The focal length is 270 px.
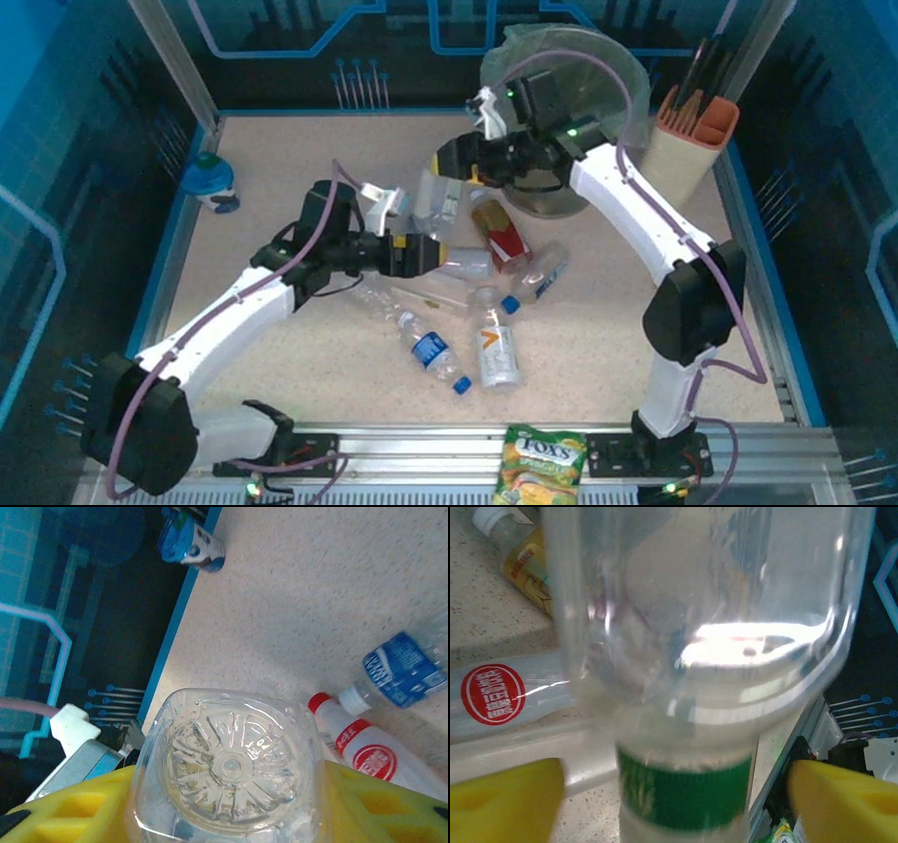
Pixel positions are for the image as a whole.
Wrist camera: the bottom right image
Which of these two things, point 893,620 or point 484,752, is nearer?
point 484,752

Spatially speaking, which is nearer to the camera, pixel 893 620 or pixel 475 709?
pixel 475 709

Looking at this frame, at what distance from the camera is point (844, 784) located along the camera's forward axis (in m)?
0.07

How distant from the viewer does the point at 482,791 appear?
0.07 m

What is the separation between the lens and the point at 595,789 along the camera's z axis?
0.864ft

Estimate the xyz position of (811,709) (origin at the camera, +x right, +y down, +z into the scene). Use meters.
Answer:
(0.326, 0.083, 0.641)

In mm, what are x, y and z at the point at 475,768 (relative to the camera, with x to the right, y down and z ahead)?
(-154, 73, 209)

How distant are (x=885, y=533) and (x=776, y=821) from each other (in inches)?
22.47

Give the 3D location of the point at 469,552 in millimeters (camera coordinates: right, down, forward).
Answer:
(-192, -115, 254)

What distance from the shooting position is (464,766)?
20.5 cm

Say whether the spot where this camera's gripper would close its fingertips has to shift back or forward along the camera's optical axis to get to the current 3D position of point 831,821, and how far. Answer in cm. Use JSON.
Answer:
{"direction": "back", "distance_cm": 2.1}

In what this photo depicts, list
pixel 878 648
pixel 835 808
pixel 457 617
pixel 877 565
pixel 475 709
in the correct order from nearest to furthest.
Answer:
pixel 835 808, pixel 475 709, pixel 457 617, pixel 877 565, pixel 878 648

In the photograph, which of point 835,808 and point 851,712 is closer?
point 835,808

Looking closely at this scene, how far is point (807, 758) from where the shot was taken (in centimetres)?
54.4

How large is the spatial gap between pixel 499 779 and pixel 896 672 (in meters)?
0.75

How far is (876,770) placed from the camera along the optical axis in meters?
0.37

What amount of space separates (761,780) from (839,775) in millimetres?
395

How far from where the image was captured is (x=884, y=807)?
70 millimetres

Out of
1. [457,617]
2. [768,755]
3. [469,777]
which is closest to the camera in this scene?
[469,777]

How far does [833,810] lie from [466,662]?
0.27 metres

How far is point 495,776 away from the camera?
0.08 metres

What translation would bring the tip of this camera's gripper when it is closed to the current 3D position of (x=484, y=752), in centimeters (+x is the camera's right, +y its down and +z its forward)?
(-15.3, 2.8, 12.3)

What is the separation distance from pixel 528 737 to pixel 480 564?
172mm

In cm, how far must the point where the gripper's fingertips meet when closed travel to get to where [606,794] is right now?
20.6

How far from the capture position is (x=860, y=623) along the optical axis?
0.60 meters

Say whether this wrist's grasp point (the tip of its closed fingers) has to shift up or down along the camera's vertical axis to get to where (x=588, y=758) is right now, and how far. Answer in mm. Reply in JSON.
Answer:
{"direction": "down", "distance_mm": 49}

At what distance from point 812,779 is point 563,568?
9.73 inches
